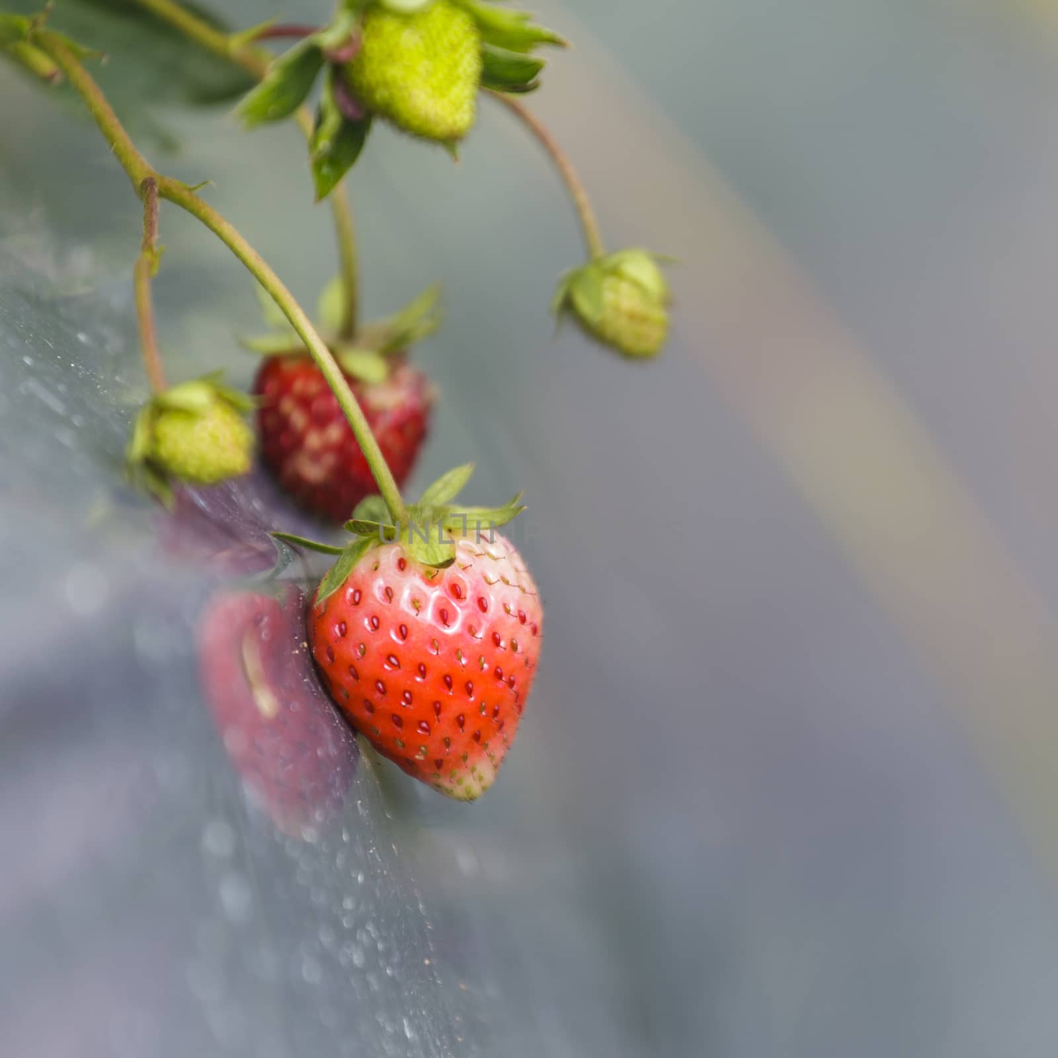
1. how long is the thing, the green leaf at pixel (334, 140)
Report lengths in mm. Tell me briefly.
Maybe 16 mm.
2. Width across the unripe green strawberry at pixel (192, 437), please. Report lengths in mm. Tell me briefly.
Roughly 17 mm.
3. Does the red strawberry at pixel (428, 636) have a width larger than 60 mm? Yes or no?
no
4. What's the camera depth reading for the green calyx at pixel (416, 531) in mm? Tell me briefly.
I'd estimate 201 mm.
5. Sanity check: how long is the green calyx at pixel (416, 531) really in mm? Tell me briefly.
close to 32 mm
